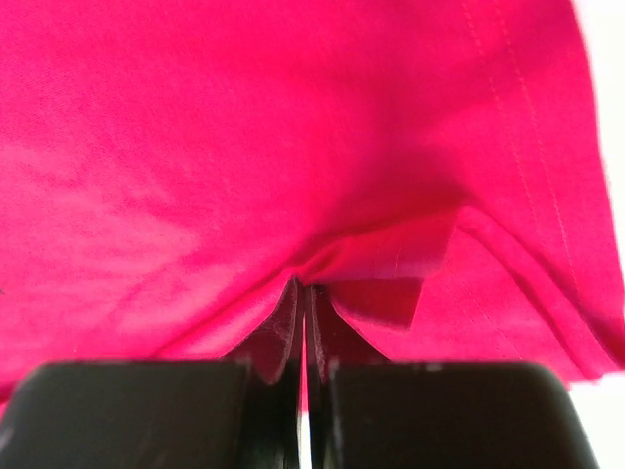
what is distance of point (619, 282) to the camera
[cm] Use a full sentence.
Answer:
From the viewpoint of this photo, point (619, 282) is 15.0 centimetres away.
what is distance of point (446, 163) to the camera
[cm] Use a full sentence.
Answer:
From the viewpoint of this photo, point (446, 163) is 14.4 centimetres away.
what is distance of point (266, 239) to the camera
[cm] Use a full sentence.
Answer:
From the viewpoint of this photo, point (266, 239) is 17.9 centimetres away.
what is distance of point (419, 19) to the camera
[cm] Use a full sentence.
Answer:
From the viewpoint of this photo, point (419, 19) is 11.8 centimetres away.
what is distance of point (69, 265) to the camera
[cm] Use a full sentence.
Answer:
From the viewpoint of this photo, point (69, 265) is 21.0 centimetres away.
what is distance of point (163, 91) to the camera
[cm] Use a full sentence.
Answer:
From the viewpoint of this photo, point (163, 91) is 14.9 centimetres away.
